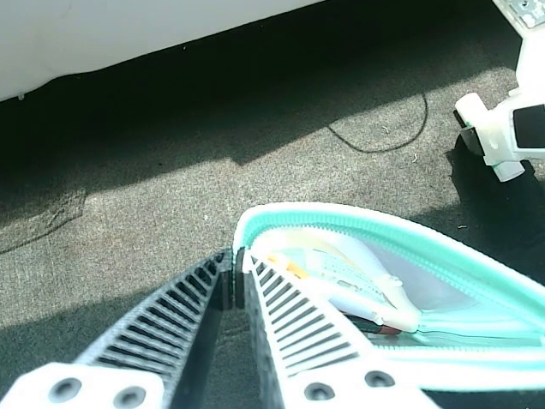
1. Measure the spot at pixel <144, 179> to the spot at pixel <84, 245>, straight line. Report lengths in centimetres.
5.7
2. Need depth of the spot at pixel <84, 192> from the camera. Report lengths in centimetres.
25.0
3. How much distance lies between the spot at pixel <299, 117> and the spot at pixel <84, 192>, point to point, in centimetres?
14.7
